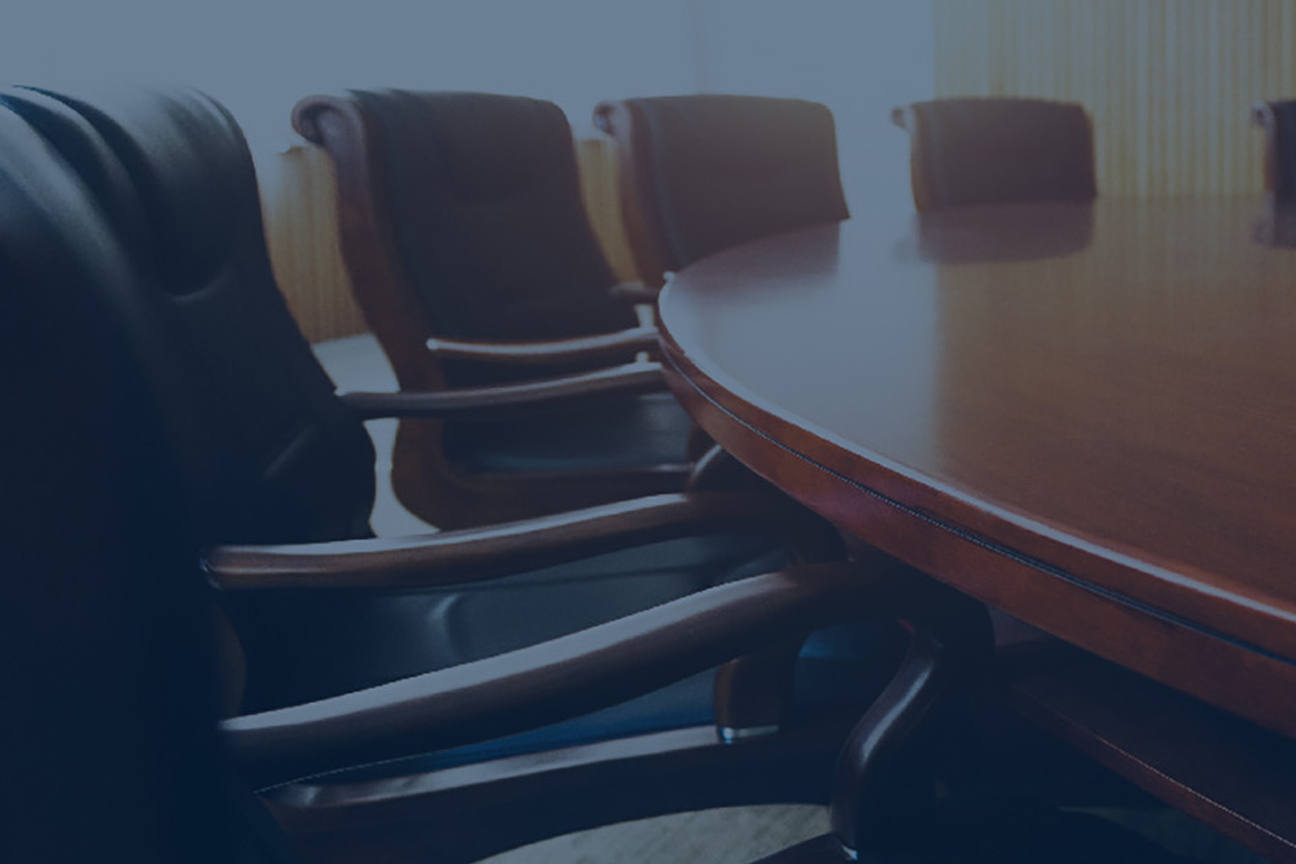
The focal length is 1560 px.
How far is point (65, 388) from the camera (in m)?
0.865
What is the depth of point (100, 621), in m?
0.877
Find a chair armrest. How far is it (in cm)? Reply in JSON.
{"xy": [574, 668], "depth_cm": 105.1}
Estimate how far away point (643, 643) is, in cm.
106.1
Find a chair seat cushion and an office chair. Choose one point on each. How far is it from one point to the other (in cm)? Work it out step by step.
Chair seat cushion: at (577, 436), depth ≈ 244.9 cm
Office chair: at (490, 304), depth ≈ 249.5 cm
Gap in the image plane ≈ 25.7 cm
Depth gap = 249.5 − 244.9 = 4.6 cm
Distance = √(gap in the image plane² + depth gap²) = √(25.7² + 4.6²) = 26.1 cm
